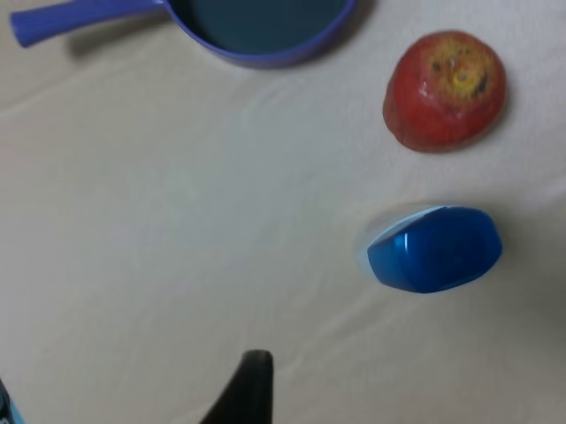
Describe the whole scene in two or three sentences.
A pale, plain surface is seen from above, with a blue pan with a dark inside cut off by the top edge. On the right are a red, rounded fruit with a yellowish patch and a glossy blue object with a whitish part. A dark, blurry shape pokes in at the bottom, and something dark and blue just shows at the lower left edge.

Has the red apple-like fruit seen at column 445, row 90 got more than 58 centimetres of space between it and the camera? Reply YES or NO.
NO

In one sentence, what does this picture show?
It shows a red apple-like fruit, a shiny blue object with a whitish part behind it, and part of a blue toy-like pan on a pale surface.

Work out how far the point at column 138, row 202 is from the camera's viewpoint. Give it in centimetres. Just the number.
41.4

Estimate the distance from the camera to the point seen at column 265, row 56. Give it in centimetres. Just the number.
36.7

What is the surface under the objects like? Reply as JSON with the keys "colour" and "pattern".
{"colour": "pale beige or off-white", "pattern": "plain"}

